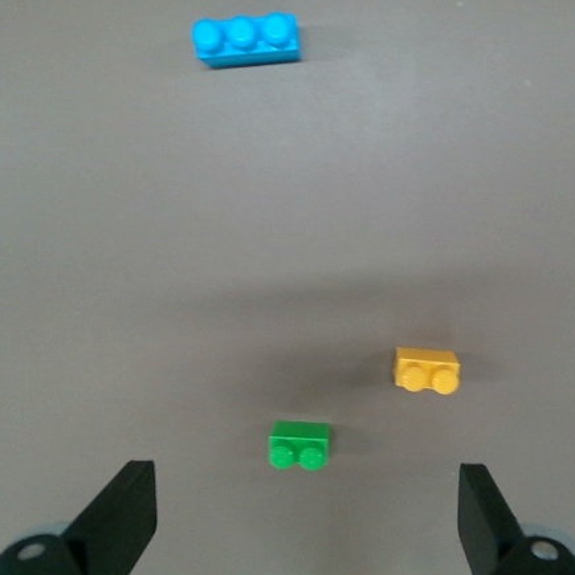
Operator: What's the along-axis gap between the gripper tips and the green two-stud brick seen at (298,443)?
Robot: Looks like 0.376 metres.
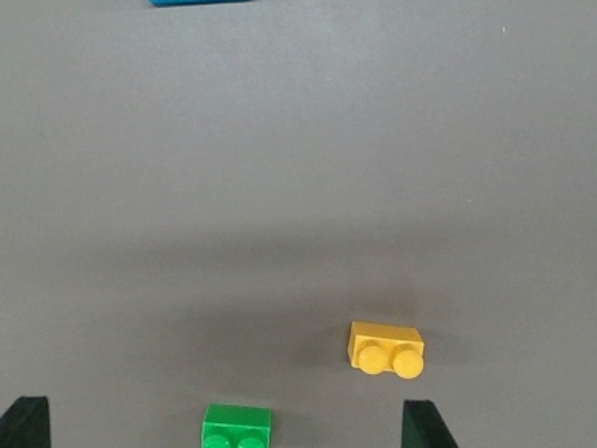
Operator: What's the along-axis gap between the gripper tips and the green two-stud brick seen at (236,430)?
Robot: Looks like 0.370 metres.
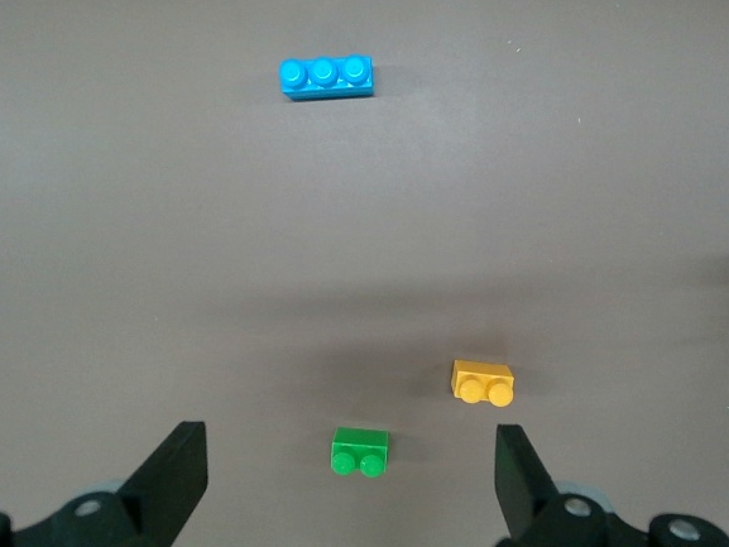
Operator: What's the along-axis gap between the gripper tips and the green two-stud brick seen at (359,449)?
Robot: Looks like 0.370 metres.
